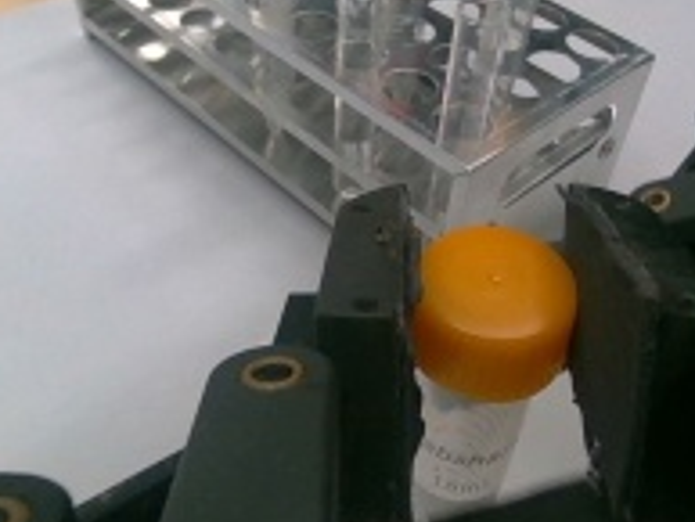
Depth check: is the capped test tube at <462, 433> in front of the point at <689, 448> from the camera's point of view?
No

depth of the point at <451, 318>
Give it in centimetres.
About 9.0 centimetres

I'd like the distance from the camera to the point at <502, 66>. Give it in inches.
About 9.9 inches

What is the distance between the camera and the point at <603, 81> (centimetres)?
About 25.5 centimetres

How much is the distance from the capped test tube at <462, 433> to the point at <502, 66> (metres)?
About 0.179 metres

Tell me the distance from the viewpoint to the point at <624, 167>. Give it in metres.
About 0.339 metres

